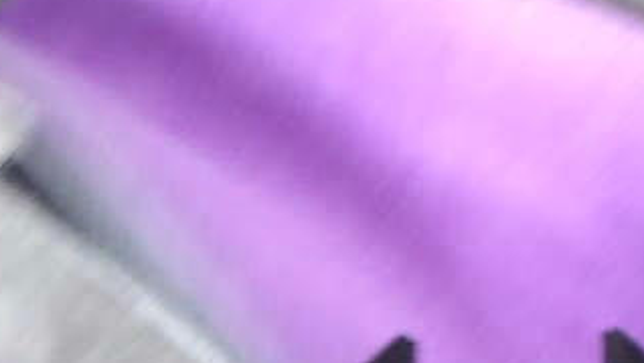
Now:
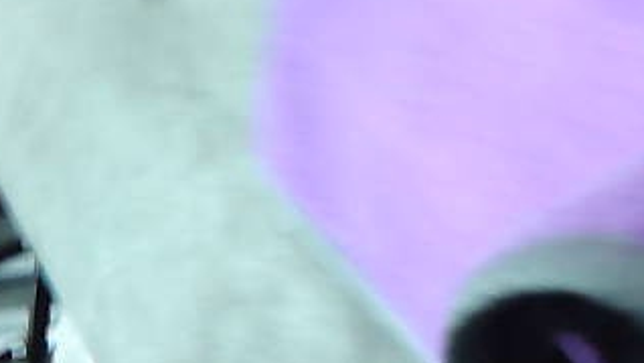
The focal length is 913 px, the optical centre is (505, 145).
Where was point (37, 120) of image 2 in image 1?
out of view
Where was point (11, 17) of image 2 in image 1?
out of view
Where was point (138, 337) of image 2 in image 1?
out of view
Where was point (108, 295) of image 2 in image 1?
out of view
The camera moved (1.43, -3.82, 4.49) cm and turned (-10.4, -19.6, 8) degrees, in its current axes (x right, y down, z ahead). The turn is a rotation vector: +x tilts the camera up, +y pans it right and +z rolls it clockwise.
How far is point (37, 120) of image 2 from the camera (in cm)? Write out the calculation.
In image 1: out of view, so can't triangulate
Depth ≈ 49.4 cm
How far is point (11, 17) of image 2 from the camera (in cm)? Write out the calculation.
In image 1: out of view, so can't triangulate
Depth ≈ 53.4 cm
